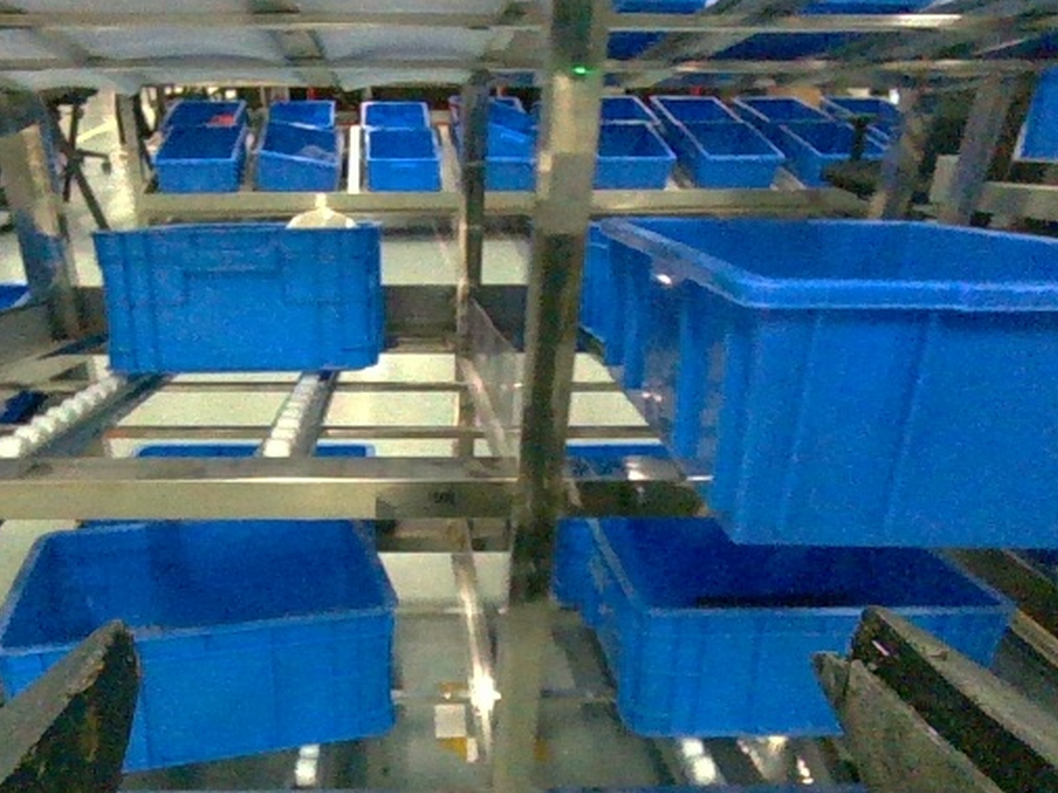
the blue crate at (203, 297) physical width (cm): 16.5
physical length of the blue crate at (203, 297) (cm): 31.1
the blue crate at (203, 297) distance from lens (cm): 95.1
